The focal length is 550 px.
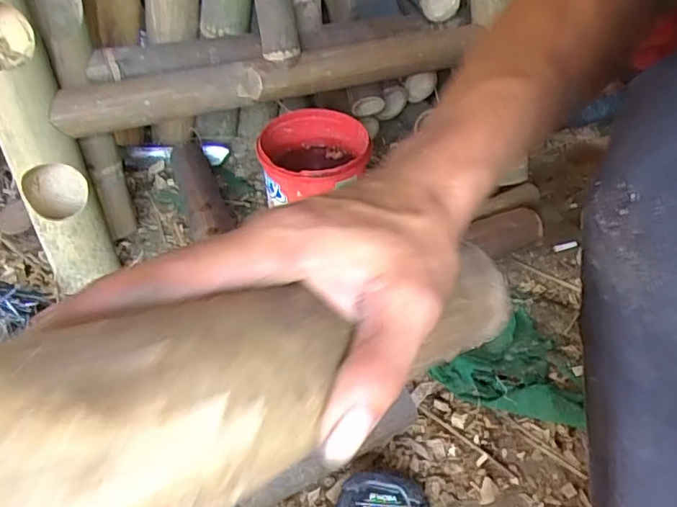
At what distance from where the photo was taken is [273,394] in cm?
17.2

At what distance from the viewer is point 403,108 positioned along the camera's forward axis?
3.155 feet

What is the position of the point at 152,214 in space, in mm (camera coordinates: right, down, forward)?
(-273, -58, 813)

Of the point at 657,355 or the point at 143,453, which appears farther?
the point at 657,355

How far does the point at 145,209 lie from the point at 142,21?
0.264 metres

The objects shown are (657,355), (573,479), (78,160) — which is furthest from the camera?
(78,160)

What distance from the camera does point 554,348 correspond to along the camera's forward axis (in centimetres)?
63.4

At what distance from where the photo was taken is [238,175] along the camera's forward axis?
2.962 feet

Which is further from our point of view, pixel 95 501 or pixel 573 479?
pixel 573 479

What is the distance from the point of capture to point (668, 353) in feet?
0.602

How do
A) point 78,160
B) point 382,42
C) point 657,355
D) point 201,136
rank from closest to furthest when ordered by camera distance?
point 657,355 < point 78,160 < point 382,42 < point 201,136

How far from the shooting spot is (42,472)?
4.75 inches

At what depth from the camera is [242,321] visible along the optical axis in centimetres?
18.1

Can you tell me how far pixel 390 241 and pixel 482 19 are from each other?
0.714 meters

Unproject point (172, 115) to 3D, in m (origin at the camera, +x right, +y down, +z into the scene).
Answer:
(-0.198, -0.165, 0.660)

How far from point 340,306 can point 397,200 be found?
50 mm

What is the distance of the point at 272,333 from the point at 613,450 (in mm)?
163

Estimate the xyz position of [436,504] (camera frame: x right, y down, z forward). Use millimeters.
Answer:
(92, 238, 524)

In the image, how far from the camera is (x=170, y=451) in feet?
0.472

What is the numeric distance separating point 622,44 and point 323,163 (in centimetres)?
51.3

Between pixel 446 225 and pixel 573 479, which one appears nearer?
pixel 446 225

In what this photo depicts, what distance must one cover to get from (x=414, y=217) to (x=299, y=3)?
60.4 cm

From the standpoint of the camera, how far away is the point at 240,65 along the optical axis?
26.69 inches
